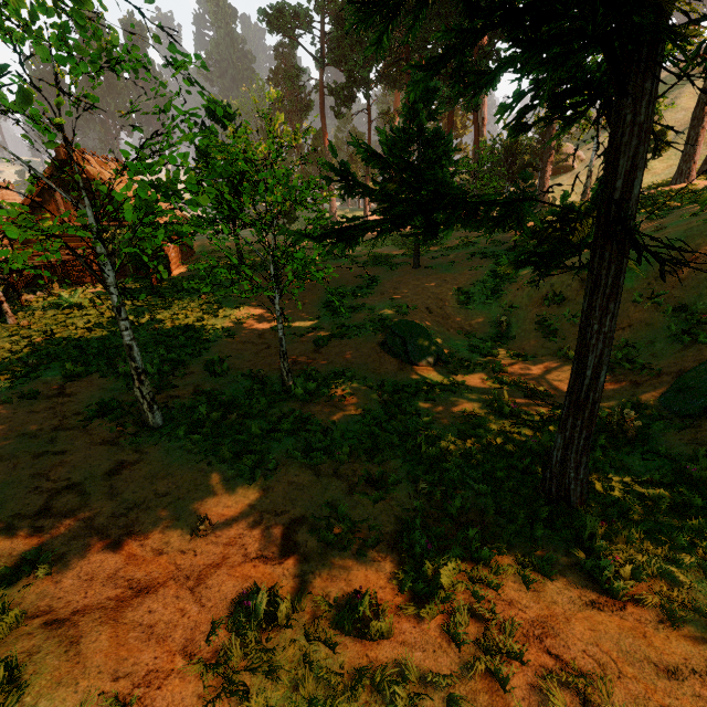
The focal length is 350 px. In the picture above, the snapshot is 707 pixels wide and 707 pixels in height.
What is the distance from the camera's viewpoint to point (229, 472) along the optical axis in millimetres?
6582

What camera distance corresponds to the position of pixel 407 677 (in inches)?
143

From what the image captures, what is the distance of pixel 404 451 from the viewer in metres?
7.20

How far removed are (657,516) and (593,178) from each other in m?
47.2

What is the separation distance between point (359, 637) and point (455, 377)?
7.30m

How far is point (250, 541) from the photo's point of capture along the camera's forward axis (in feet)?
17.3

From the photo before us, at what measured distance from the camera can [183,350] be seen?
1246 cm

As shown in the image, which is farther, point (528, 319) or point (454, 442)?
point (528, 319)

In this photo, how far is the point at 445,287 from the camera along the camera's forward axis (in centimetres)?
1623

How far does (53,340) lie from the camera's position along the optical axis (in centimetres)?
1288

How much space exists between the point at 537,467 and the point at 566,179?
5036cm

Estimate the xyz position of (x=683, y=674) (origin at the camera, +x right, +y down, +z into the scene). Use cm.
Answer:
(318, 309, 341)

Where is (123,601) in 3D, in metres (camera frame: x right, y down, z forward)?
(-2.80, 3.02, 4.30)

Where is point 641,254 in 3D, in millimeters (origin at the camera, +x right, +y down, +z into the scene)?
(3023, -1038, 3713)

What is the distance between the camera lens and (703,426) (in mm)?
6758

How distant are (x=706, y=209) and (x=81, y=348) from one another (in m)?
21.5

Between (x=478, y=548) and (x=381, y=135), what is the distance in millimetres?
6869

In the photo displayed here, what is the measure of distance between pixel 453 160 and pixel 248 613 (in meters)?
18.3

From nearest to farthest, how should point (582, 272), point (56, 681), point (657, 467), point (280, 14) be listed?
1. point (56, 681)
2. point (657, 467)
3. point (582, 272)
4. point (280, 14)

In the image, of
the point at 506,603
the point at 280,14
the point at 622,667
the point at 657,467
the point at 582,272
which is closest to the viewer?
the point at 622,667

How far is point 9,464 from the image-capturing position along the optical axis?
6.95 meters

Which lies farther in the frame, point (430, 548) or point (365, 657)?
point (430, 548)

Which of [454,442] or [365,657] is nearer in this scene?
[365,657]
